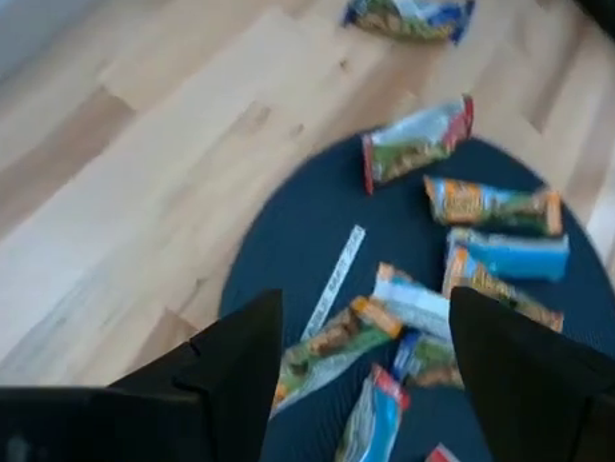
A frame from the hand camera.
**Okay, the surface at column 579, row 90 versus the surface at column 367, row 246: which one's closer to the camera?**
The surface at column 367, row 246

**What's the distance between the surface at column 351, row 267 and the surface at column 100, row 309? I need it in inches.**
~6.3 inches

**Which is the closer of the two, the surface at column 86, row 22 or the surface at column 100, row 309?**
The surface at column 100, row 309

